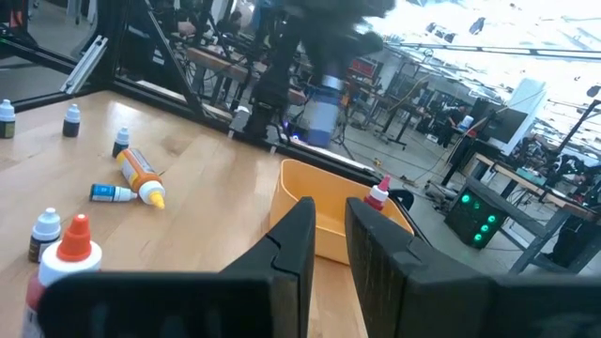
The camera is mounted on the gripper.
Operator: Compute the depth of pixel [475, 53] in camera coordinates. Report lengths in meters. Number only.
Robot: 3.90
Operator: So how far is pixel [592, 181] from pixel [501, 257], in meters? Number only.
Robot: 1.29
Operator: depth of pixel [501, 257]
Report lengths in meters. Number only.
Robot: 3.44
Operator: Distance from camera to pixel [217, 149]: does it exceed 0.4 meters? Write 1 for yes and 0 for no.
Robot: 1
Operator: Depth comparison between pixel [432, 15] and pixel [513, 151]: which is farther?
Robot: pixel [432, 15]
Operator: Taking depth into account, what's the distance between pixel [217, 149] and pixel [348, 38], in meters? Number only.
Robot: 0.34
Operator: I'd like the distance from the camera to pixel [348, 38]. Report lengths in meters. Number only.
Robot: 0.40
